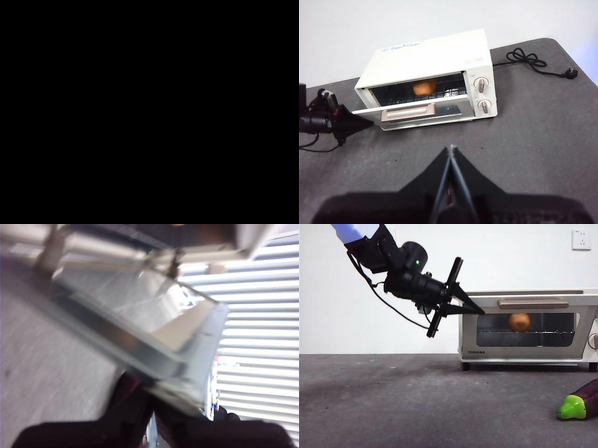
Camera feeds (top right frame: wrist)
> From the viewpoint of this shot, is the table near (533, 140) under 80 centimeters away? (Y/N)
Y.
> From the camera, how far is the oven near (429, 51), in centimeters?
Approximately 60.4 centimeters.
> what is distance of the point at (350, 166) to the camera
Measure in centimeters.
Approximately 62.0 centimeters.
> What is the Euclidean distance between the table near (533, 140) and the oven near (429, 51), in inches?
Approximately 14.8 inches.
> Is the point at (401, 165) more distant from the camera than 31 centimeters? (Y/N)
Y.
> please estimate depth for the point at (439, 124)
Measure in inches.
Approximately 26.5 inches.
